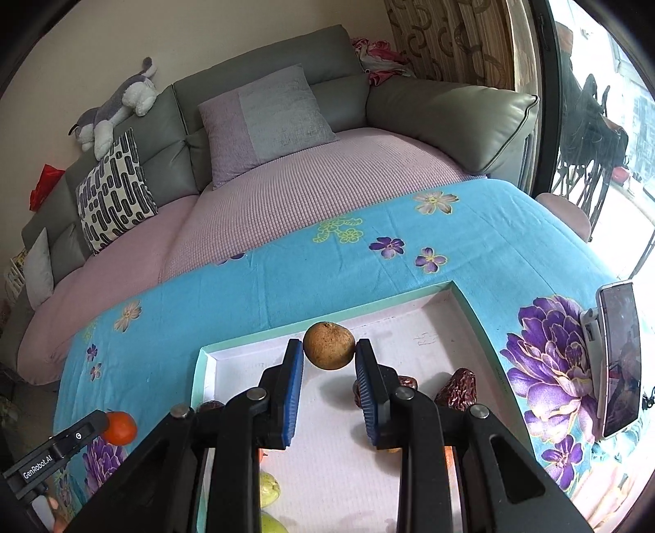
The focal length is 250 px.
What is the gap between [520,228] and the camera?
0.294 meters

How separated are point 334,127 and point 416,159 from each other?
1.534 ft

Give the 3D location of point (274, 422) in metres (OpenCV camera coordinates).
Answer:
(-0.017, 0.045, 0.071)

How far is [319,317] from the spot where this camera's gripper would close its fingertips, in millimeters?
126

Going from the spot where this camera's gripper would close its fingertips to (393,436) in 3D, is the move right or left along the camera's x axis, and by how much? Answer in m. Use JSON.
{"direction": "right", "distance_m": 0.020}

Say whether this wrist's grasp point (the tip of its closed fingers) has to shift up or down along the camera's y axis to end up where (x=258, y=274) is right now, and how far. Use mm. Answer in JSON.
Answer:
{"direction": "up", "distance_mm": 47}

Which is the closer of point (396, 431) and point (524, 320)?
point (396, 431)

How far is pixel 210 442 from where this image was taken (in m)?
0.064

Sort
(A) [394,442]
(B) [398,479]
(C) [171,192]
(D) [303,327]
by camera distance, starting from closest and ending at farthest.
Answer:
(A) [394,442], (B) [398,479], (D) [303,327], (C) [171,192]

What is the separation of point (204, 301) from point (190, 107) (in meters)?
0.940

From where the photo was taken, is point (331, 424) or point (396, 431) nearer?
point (396, 431)

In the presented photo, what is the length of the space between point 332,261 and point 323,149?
1.483 ft

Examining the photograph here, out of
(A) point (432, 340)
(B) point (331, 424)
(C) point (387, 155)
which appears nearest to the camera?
(B) point (331, 424)

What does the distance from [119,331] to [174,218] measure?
48.9cm

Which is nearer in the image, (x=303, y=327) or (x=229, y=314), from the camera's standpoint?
(x=303, y=327)

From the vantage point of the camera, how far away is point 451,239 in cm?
32.2

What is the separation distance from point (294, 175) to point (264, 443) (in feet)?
1.948

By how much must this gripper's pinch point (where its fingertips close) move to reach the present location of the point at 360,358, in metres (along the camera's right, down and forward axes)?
(0.014, -0.002, -0.020)

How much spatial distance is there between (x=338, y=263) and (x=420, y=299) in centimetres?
13.0

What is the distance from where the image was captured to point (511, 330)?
21.1 centimetres

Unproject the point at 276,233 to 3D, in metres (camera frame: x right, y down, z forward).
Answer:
(-0.096, -0.094, 0.471)

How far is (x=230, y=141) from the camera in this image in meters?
0.654

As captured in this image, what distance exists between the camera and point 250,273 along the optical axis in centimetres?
37.6

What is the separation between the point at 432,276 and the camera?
0.290 m

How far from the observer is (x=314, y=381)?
0.785ft

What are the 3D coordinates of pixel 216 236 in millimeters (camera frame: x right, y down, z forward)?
(-234, -97, 494)

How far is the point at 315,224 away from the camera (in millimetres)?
427
